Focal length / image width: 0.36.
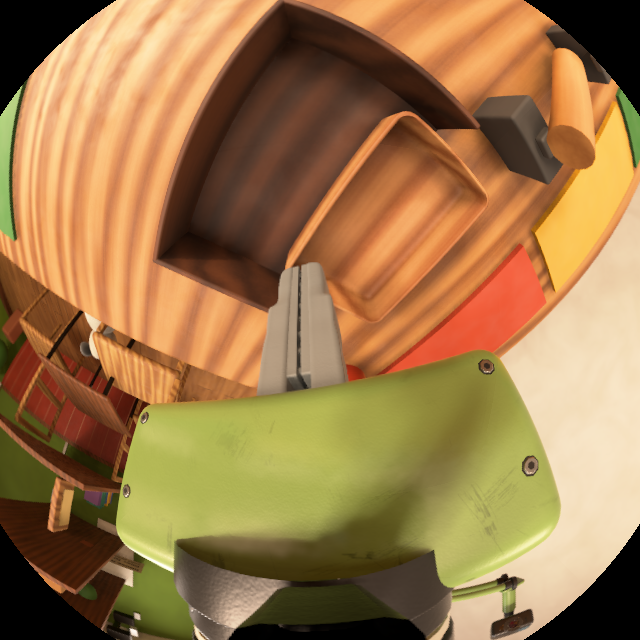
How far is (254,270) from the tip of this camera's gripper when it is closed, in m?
0.071

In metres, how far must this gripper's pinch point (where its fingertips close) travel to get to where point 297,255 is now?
0.018

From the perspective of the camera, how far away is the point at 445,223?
0.160 meters

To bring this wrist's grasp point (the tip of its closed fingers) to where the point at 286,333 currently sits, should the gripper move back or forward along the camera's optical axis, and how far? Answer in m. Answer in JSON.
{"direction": "back", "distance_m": 0.059}

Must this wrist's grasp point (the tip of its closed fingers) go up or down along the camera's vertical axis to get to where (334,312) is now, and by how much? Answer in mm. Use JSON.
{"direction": "down", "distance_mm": 31}

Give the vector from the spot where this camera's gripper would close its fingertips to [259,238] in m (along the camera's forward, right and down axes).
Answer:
(0.045, -0.044, -0.037)

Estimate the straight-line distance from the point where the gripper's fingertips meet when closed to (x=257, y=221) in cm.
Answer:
7.4

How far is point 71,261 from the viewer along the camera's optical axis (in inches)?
6.86

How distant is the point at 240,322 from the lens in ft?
0.853

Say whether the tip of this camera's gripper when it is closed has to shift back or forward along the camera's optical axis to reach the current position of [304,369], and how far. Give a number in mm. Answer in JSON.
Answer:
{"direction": "back", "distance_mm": 72}

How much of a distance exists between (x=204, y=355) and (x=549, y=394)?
1901mm

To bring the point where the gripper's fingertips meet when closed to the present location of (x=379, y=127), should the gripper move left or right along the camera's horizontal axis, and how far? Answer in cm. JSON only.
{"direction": "right", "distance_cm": 4.9}

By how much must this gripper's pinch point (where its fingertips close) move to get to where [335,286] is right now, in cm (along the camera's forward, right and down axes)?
(6.4, 2.3, 0.4)

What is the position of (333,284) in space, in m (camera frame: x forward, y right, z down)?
(0.206, 0.012, -0.032)

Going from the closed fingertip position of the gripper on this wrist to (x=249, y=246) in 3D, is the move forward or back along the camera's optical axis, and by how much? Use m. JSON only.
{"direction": "forward", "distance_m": 0.050}

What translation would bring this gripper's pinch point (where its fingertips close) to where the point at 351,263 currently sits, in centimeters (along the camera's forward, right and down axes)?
(5.9, 3.8, -1.7)

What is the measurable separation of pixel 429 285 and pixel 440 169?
126mm

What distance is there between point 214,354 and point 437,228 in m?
0.311

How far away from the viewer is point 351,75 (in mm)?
95

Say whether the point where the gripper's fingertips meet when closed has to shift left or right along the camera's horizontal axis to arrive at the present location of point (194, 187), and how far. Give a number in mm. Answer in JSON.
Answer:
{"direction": "left", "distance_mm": 85}
